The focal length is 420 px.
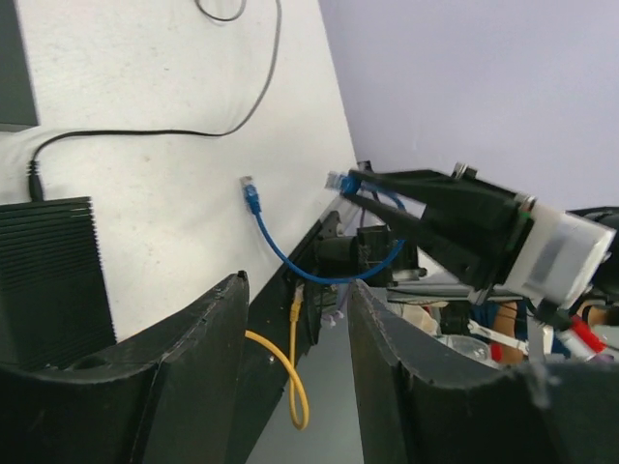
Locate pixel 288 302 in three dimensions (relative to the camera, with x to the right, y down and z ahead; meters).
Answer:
(-0.027, 0.092, 0.551)

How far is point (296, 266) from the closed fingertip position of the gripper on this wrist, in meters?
0.401

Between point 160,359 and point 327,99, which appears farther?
point 327,99

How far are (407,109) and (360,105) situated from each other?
0.293ft

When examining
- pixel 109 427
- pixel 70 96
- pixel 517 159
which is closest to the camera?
pixel 109 427

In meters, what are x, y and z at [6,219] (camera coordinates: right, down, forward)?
(-0.170, -0.007, 0.232)

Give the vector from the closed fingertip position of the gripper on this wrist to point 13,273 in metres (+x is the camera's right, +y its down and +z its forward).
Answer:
(-0.163, 0.004, 0.085)

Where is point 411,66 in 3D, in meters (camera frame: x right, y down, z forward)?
(0.179, -0.290, 0.734)

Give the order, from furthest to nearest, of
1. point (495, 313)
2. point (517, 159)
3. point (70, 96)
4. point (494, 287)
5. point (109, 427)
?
point (495, 313), point (517, 159), point (70, 96), point (494, 287), point (109, 427)

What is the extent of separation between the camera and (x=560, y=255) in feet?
0.723

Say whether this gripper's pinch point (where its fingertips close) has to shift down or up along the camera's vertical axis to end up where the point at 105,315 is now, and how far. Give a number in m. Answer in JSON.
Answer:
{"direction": "down", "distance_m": 0.039}

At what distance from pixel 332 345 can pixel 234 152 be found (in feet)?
1.139

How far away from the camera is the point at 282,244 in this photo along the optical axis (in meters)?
0.548

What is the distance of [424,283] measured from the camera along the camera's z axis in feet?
2.992

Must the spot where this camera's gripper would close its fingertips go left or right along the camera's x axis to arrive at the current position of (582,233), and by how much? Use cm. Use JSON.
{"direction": "right", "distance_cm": 14.9}

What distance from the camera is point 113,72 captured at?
0.333m

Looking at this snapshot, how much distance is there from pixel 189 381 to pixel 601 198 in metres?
0.846

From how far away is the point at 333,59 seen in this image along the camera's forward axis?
77.2cm

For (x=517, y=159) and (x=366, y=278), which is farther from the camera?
(x=517, y=159)

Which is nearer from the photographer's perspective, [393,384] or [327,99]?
[393,384]

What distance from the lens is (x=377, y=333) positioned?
91mm

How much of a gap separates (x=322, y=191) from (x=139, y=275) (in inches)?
14.71

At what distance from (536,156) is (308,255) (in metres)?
0.455

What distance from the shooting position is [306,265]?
1.918 feet

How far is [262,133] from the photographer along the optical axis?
1.716 ft

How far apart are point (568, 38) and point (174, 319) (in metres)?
0.756

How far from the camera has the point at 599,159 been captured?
2.303ft
